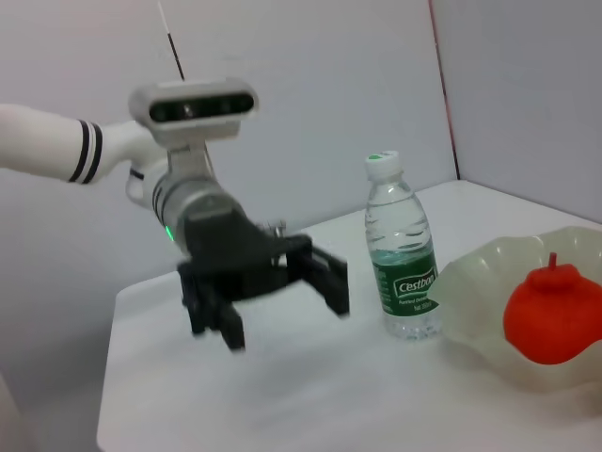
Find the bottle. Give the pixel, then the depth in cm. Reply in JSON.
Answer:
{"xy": [402, 250], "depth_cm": 51.5}

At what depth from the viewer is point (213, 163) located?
0.907 metres

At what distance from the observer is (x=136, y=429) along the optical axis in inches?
20.99

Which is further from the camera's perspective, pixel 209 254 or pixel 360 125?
pixel 360 125

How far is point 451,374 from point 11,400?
0.764 metres

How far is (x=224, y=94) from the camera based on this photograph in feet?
1.443

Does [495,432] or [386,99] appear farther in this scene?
[386,99]

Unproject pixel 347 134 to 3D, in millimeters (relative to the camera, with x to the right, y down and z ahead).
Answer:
(67, -155, 947)

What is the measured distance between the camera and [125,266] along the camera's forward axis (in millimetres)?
918

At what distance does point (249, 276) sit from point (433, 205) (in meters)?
0.576

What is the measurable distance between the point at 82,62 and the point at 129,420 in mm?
520

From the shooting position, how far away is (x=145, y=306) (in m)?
0.813

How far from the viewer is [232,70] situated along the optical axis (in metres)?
0.872

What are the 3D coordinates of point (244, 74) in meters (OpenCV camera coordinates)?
(-0.097, -0.234, 0.878)

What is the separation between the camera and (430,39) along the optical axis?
93.3 centimetres

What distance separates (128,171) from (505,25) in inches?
22.73

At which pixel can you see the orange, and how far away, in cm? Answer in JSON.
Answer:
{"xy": [556, 316], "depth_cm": 44.3}

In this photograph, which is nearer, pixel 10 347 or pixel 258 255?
pixel 258 255

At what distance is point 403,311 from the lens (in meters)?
0.537
